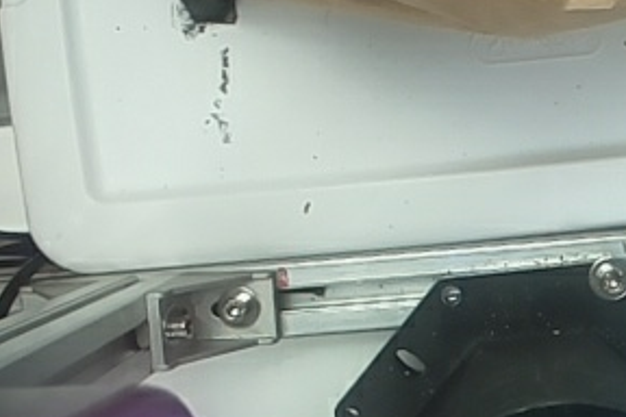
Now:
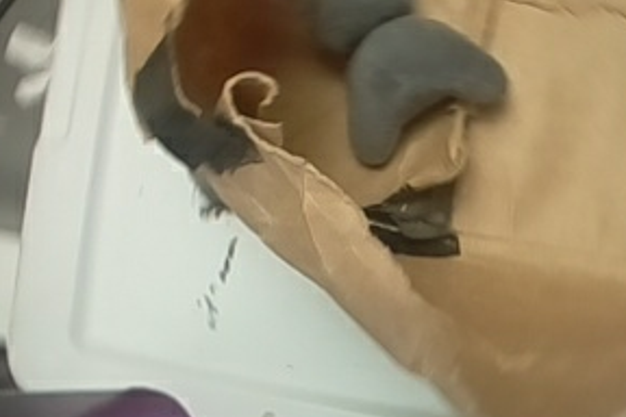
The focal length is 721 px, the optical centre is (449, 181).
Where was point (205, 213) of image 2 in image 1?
[189, 30]
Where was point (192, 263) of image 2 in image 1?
[189, 85]
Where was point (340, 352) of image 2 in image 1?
[360, 130]
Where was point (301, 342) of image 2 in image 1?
[319, 129]
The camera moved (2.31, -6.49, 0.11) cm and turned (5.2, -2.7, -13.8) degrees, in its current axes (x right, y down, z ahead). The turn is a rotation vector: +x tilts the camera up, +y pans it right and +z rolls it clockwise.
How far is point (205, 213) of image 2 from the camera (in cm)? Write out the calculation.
Same point in image 1: (189, 30)
Lens distortion: small
With the camera's turn undone = (189, 30) rotated by (-5.2, 2.7, 13.8) degrees = (265, 47)
Disparity in y = 47 - 213 = -166 px
Pixels from centre = 47 - 181 = -134 px
Depth = (focal length * move down - pixels from centre * move ahead) / disparity = (721 * (-6.49) - (-134) * 0.11) / (-166) = (-4679.29 - (-14.74)) / (-166) = -4664.55 / (-166) = 28.1 cm
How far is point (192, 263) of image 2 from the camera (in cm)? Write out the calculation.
Same point in image 1: (189, 85)
Lens distortion: small
With the camera's turn undone = (189, 85) rotated by (-5.2, 2.7, 13.8) degrees = (251, 98)
Disparity in y = 98 - 263 = -165 px
Pixels from centre = 98 - 181 = -83 px
Depth = (focal length * move down - pixels from centre * move ahead) / disparity = (721 * (-6.49) - (-83) * 0.11) / (-165) = (-4679.29 - (-9.13)) / (-165) = -4670.16 / (-165) = 28.3 cm
